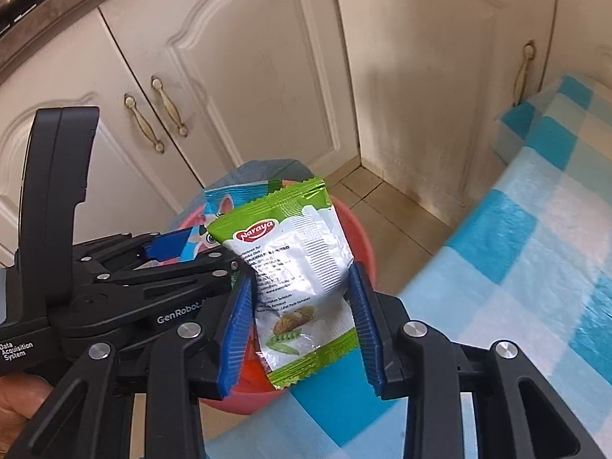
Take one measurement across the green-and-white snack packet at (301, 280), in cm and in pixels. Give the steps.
True size ≈ 4.0 cm
Edges: (258, 298), (353, 259)
Apparent size = √((353 − 258)² + (298 − 259)²) = 103 px
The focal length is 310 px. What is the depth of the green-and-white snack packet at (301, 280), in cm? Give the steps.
Distance = focal length × true size ÷ apparent size = 310 × 4.0 ÷ 103 = 12.0 cm
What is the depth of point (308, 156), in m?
0.763
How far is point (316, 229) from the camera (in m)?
0.124
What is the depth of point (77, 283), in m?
0.107
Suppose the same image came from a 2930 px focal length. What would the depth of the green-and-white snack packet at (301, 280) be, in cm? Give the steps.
Distance = focal length × true size ÷ apparent size = 2930 × 4.0 ÷ 103 = 113.8 cm
